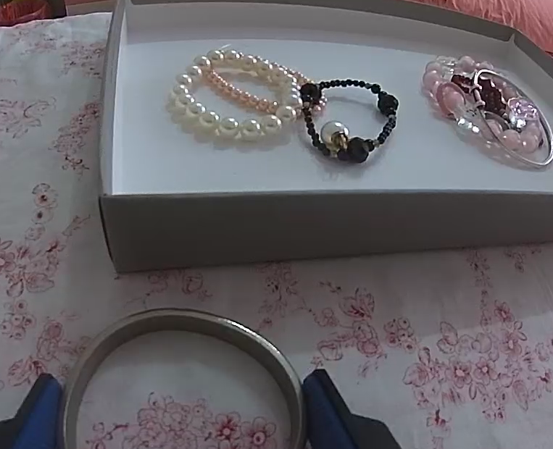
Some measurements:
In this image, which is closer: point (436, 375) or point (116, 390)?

Point (116, 390)

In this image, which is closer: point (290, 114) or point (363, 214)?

Point (363, 214)

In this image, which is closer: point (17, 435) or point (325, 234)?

Point (17, 435)

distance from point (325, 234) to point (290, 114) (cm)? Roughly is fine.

8 cm

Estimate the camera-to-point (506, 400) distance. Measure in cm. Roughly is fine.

13 cm

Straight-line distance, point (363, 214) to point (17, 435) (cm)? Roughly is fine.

11 cm

